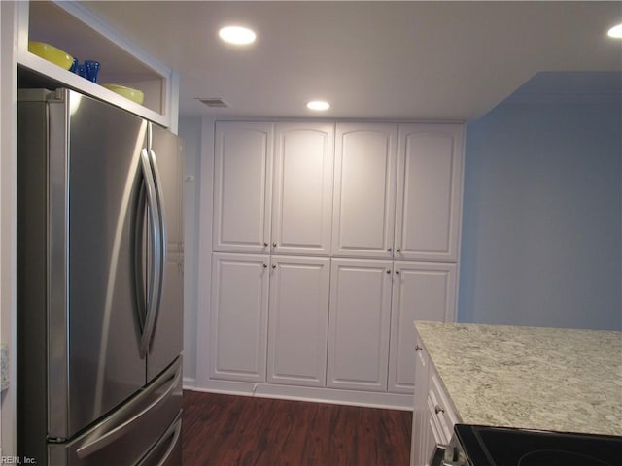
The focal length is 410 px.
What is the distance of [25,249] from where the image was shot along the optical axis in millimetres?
1150

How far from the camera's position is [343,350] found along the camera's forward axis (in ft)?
10.1

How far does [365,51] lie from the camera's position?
5.39 feet

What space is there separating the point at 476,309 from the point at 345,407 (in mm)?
1281

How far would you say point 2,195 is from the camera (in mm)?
1085

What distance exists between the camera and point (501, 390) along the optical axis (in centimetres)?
127

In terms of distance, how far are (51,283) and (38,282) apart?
0.04 meters

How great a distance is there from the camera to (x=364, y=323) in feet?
9.98

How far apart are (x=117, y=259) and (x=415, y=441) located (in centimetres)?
156

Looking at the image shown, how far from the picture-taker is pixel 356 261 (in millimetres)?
3023

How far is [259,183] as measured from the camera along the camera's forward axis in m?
3.05

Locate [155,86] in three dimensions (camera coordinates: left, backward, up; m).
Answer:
(0.73, -1.92, 0.69)

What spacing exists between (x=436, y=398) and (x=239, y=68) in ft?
5.40

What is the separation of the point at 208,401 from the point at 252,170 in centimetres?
176

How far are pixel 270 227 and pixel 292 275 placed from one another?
393 millimetres

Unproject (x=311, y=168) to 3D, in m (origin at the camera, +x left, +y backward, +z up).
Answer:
(0.00, -3.02, 0.48)

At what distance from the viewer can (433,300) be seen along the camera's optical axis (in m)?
2.98

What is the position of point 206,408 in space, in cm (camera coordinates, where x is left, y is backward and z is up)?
(75, -294, -126)
